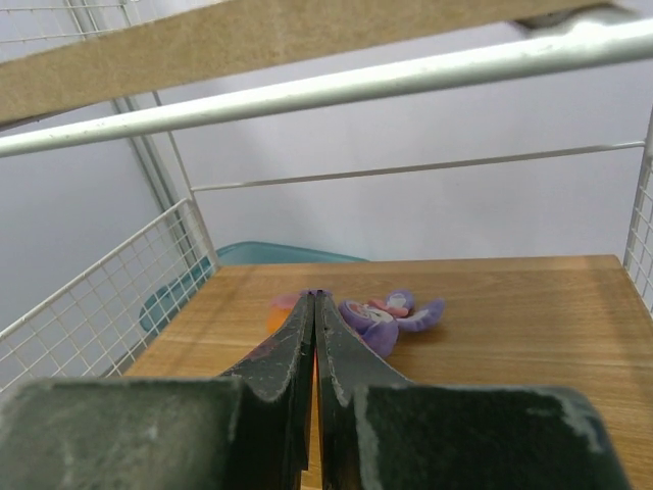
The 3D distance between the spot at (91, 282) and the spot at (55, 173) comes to 18.5 cm.
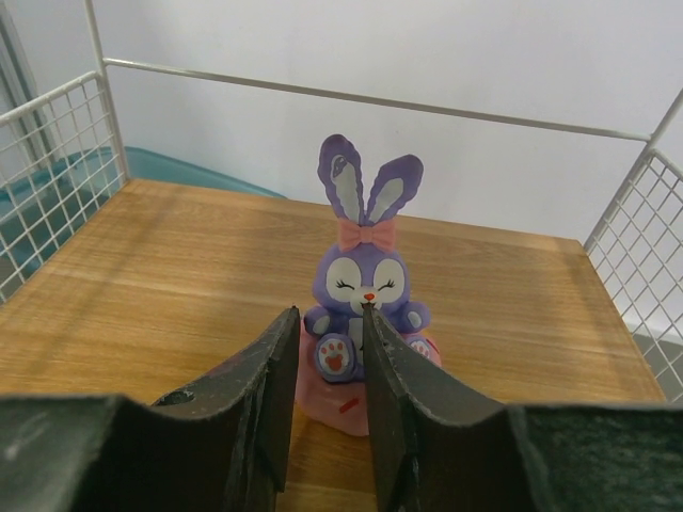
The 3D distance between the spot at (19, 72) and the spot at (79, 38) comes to 11.7 cm.
